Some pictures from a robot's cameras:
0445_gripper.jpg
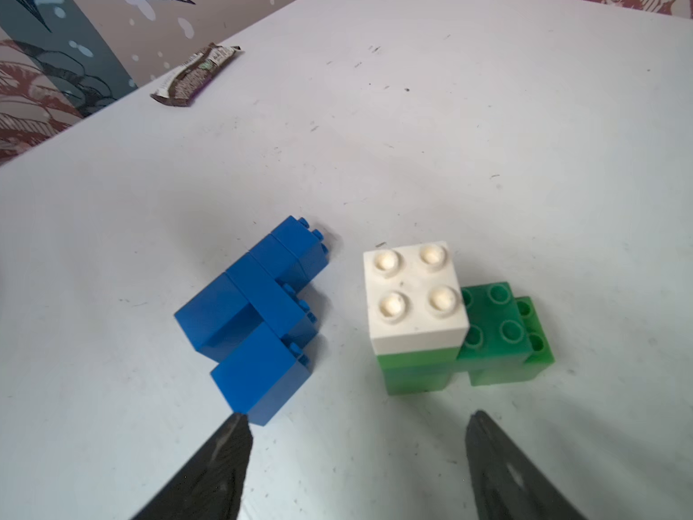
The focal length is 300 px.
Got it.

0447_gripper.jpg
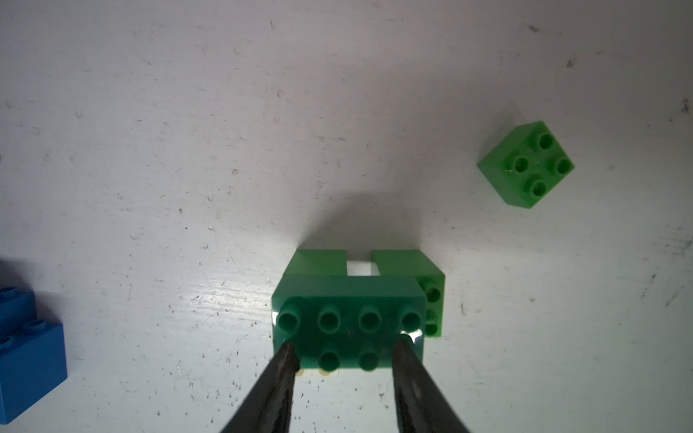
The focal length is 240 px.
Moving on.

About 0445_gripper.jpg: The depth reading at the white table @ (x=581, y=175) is 23.0 centimeters.
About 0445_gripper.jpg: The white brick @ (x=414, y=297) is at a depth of 10.2 centimeters.
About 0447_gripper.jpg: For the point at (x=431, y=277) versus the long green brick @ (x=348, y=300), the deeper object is the point at (x=431, y=277).
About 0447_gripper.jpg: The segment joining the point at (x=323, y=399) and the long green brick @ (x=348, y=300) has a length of 12.0 centimeters.
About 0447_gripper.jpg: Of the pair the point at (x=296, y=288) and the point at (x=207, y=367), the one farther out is the point at (x=207, y=367).
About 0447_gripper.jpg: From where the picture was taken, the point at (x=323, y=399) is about 17.2 centimeters away.
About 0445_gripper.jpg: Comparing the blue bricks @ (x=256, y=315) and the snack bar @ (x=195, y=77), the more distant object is the snack bar.
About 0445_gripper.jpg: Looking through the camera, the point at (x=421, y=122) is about 29.4 centimeters away.
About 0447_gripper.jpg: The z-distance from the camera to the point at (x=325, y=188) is 14.8 centimeters.
